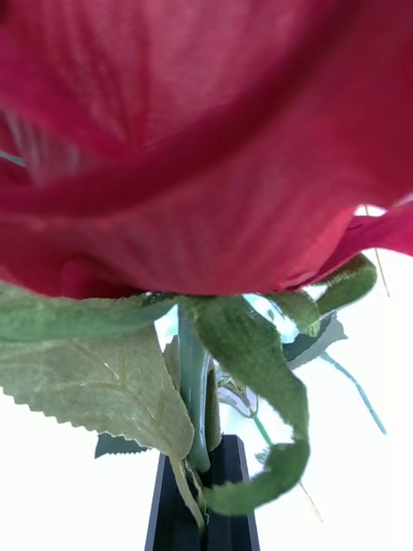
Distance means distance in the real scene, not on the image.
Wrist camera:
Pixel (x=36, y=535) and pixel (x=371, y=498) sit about 30.3 cm from each other.
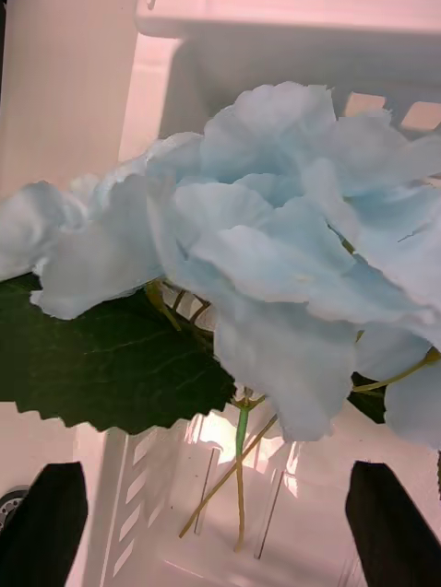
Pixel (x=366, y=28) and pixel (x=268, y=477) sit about 25.5 cm from each other.
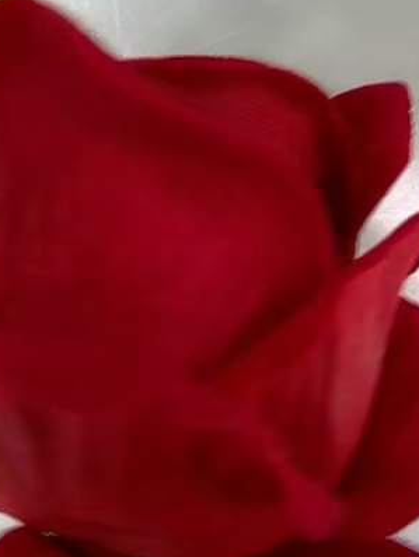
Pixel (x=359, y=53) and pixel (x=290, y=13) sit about 1.6 cm from each other.
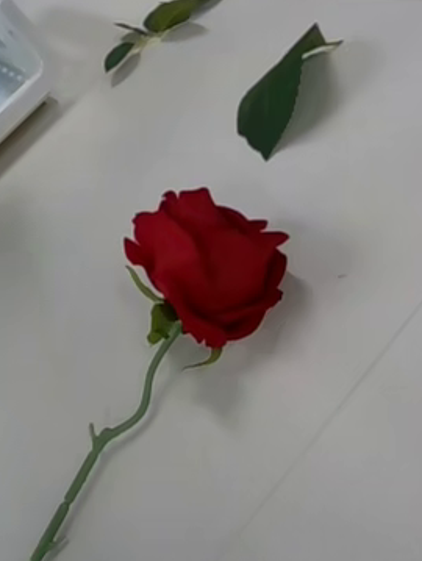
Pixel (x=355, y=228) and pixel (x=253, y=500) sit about 15.7 cm from each other.
